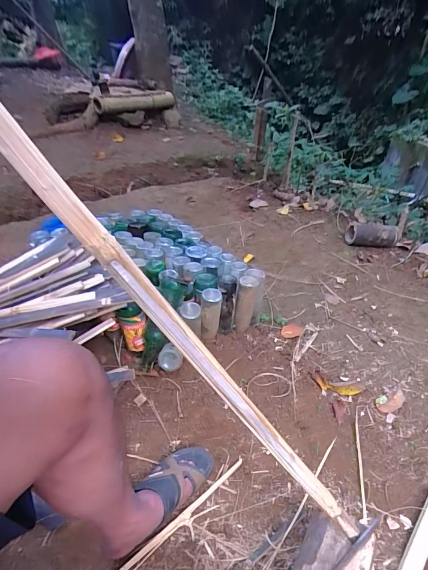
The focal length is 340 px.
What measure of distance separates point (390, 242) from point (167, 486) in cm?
159.6

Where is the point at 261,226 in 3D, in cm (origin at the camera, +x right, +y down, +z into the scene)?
(26.0, -27.4, 184.8)

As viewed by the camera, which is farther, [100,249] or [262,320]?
[262,320]

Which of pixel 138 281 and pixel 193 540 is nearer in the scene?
pixel 138 281

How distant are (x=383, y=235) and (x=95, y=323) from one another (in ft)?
4.718

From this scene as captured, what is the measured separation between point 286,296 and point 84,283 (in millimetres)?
726

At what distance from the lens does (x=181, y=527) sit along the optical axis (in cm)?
63.4

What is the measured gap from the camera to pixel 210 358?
1.251 feet

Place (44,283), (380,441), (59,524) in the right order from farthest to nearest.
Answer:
(44,283), (380,441), (59,524)

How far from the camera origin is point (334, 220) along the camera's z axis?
1.934m

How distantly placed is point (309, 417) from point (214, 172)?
7.659ft

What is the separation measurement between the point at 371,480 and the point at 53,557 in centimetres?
70.7

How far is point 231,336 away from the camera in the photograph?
1.087m

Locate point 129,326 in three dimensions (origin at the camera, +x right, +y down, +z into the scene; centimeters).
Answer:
(-21.9, 12.3, 94.7)

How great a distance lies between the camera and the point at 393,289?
4.638 ft

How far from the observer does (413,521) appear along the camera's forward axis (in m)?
0.613

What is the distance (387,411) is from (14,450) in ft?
2.872

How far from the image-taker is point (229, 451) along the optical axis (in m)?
0.773

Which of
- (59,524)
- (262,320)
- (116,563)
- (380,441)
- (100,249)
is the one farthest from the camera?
(262,320)

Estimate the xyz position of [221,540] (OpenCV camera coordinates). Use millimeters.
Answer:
(14, 534, 613)

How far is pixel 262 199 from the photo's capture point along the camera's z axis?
7.080ft

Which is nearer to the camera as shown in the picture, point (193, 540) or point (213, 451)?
point (193, 540)

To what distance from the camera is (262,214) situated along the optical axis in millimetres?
2016
